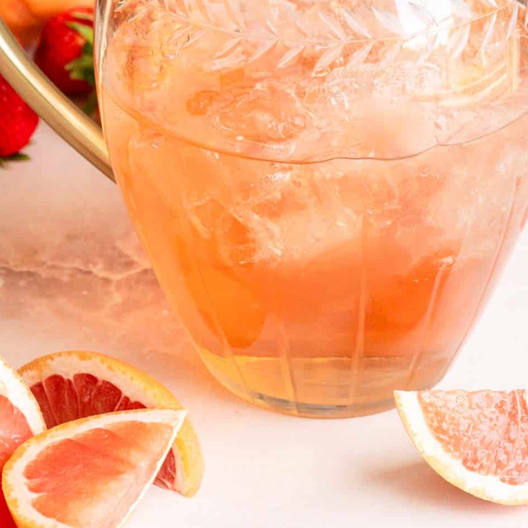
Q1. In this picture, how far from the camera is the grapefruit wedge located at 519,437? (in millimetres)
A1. 598 mm

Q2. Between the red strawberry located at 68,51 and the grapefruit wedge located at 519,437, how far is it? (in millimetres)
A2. 298 mm

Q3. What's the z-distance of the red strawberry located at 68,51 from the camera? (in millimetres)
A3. 809 mm

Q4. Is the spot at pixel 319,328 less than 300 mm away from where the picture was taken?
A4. no

